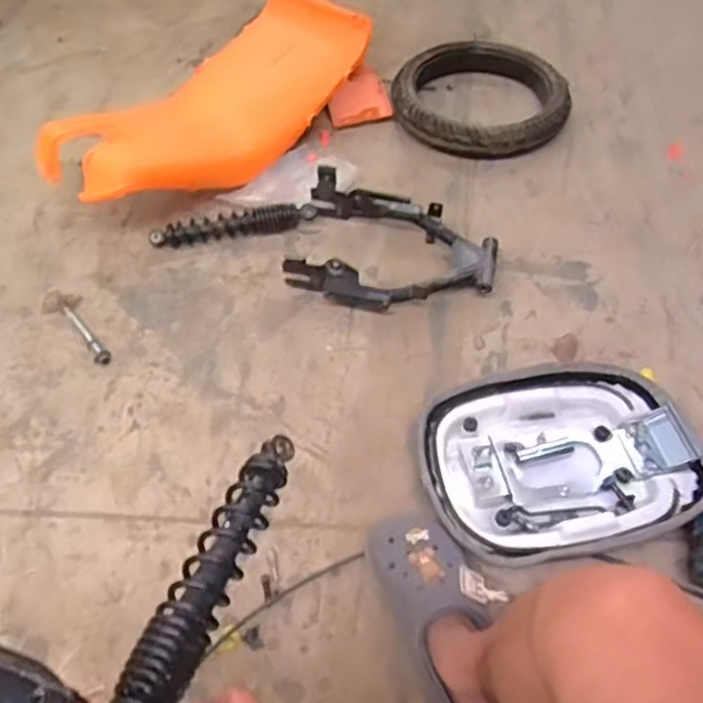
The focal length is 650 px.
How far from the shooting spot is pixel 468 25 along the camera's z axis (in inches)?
64.25

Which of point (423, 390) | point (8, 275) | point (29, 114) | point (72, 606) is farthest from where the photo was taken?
point (29, 114)

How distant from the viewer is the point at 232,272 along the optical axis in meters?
1.127

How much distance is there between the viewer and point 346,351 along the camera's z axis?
102.8cm

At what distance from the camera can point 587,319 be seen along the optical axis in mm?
1063

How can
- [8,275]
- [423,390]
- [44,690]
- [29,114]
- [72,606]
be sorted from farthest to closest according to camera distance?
[29,114], [8,275], [423,390], [72,606], [44,690]

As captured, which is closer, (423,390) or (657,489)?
(657,489)

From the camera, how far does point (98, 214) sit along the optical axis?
121.7 centimetres

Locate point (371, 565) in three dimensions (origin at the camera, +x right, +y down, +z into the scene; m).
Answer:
(0.025, 0.265, 0.808)

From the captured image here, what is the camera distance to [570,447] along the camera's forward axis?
0.889 m

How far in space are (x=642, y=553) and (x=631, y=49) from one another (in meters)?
1.347

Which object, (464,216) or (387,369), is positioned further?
(464,216)

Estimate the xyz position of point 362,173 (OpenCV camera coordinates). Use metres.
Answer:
(0.022, -0.344, 1.261)

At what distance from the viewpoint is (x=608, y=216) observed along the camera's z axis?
122.4cm

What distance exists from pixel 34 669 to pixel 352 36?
4.024 feet

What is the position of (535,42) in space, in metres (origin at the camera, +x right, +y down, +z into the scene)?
(0.480, -0.806, 1.706)

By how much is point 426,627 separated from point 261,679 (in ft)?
0.659

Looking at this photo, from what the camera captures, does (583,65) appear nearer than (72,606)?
No

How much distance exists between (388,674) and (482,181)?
91.2cm

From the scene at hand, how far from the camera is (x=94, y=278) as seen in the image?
1.115 m

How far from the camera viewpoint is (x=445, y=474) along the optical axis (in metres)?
0.869

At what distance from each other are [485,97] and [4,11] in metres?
1.247

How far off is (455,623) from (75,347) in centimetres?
69.5
